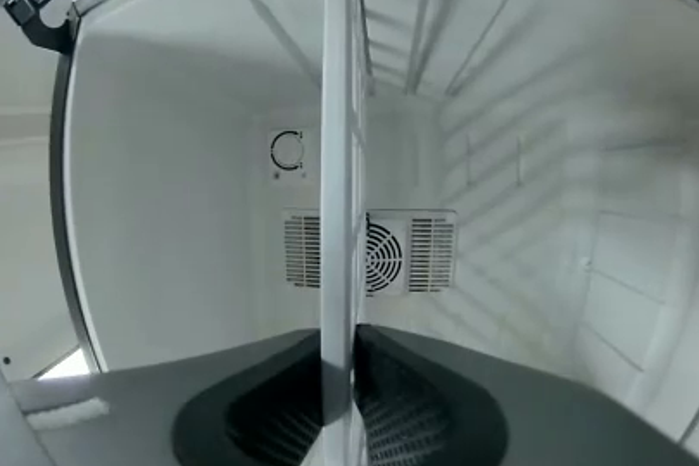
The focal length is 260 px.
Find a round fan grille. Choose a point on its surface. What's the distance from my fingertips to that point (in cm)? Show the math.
Where the fingertips would meet: pixel (335, 327), depth ≈ 10.7 cm
Round fan grille: pixel (384, 251), depth ≈ 28.9 cm
Ahead = object depth - fingertip depth = 28.9 - 10.7 = 18.2 cm
Right of the fingertips ≈ 4.3 cm
Down from the fingertips ≈ 0.0 cm
Distance = √(ahead² + right² + down²) = √(18.2² + 4.3² + 0.0²) = 18.7 cm
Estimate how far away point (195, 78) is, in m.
0.183
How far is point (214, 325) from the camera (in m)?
0.232
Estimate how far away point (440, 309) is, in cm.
28.9
